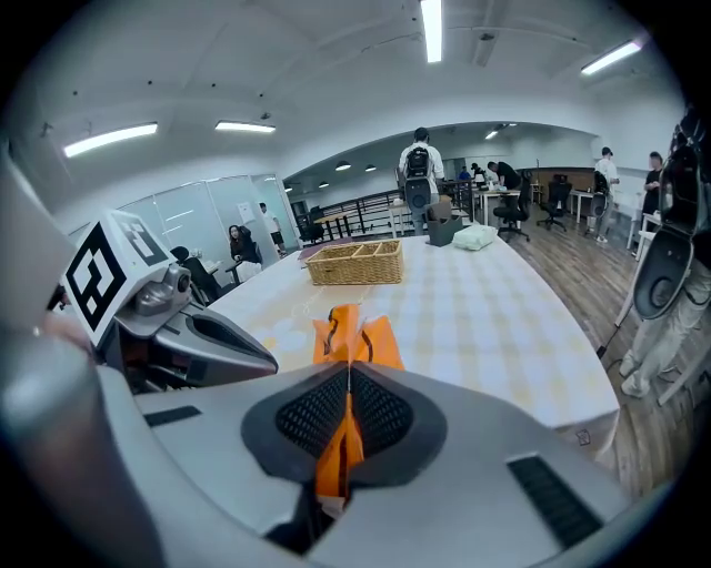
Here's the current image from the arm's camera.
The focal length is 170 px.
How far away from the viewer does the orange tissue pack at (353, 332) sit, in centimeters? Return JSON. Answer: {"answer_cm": 12.1}
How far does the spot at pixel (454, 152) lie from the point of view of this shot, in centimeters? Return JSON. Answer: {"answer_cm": 346.3}
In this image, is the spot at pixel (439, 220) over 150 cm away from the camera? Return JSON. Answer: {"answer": false}
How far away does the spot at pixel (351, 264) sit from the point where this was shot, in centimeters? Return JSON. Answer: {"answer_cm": 48.0}
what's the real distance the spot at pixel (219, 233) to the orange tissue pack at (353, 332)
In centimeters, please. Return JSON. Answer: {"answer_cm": 400.8}
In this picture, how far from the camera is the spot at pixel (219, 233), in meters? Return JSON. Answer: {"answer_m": 2.843}
